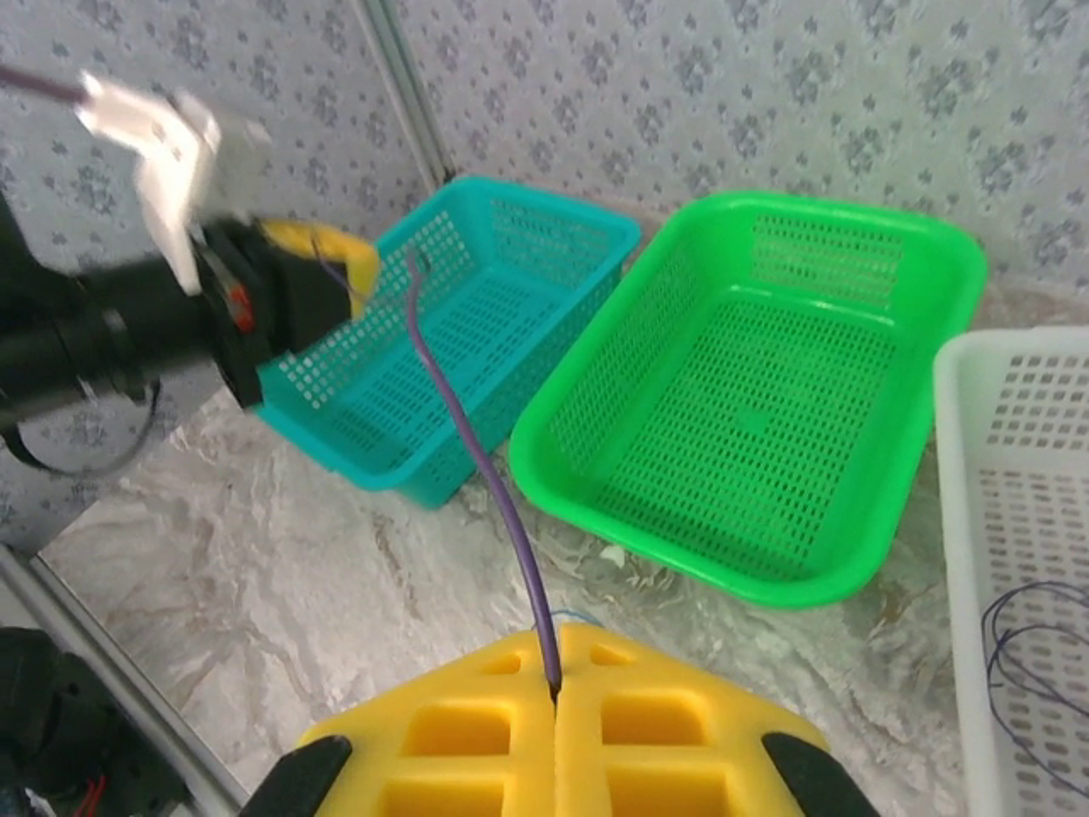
**Which one's nearer, the green basket at pixel (x=732, y=426) or the teal basket at pixel (x=523, y=259)?**
The green basket, I think.

**How wide does the green basket at pixel (x=732, y=426) measure?**
Maybe 10.2 in.

**What depth does the camera see the white basket at pixel (x=1011, y=390) at?**
The depth is 18.2 in.

**need distance the teal basket at pixel (x=523, y=259) to the white basket at pixel (x=1011, y=390)**
~19.1 in

